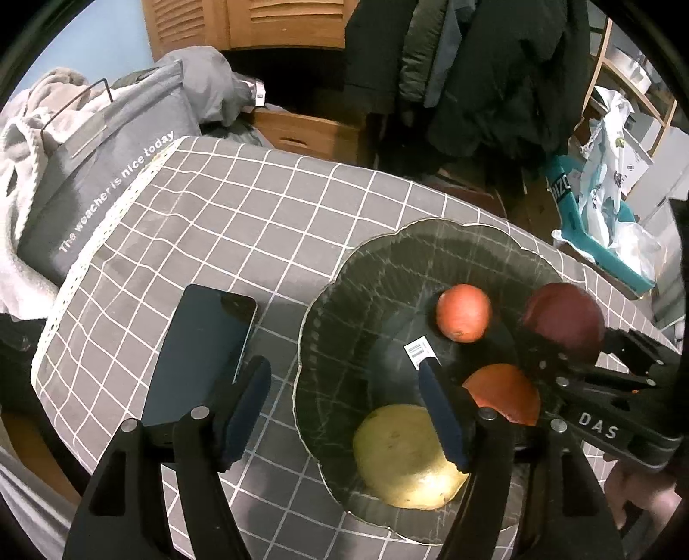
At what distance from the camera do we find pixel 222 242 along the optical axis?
24.0 centimetres

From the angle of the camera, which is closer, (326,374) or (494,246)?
(326,374)

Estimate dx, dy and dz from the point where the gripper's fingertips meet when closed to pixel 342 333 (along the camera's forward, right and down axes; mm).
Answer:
(63, 0, -4)

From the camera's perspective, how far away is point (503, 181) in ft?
2.04

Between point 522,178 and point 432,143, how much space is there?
1.074ft

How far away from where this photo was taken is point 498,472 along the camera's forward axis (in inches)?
1.81

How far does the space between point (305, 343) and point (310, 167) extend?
192 mm

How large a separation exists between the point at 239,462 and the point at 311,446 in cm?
7.2

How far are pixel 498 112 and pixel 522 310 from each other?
1.438 feet

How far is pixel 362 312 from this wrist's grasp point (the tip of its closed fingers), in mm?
80

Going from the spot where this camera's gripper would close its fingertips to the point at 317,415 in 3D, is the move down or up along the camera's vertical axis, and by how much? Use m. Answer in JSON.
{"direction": "down", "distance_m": 0.045}

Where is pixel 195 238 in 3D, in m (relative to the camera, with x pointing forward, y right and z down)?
(0.237, -0.151, -0.054)

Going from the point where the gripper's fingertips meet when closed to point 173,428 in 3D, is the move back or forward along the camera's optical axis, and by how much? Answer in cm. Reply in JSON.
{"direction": "back", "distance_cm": 7.0}

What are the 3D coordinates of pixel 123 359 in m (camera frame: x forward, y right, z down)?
(0.178, -0.205, 0.064)

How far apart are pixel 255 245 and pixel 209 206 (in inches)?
3.14

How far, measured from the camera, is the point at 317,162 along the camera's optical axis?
26.3 centimetres

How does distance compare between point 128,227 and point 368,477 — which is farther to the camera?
point 128,227

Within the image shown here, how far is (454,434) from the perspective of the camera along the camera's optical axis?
2.68 inches

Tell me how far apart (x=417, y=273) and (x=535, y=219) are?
440mm

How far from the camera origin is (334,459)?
5.54 inches

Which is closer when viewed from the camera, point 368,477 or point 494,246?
point 368,477

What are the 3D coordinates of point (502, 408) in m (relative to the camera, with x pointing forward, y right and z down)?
(0.135, 0.102, 0.075)

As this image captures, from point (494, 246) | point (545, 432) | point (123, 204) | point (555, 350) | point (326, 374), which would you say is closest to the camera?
point (545, 432)

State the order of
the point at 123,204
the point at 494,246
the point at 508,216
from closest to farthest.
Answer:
the point at 494,246, the point at 123,204, the point at 508,216

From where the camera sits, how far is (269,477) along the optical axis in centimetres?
15.5

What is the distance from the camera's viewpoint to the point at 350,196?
0.26m

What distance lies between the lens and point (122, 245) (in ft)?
0.72
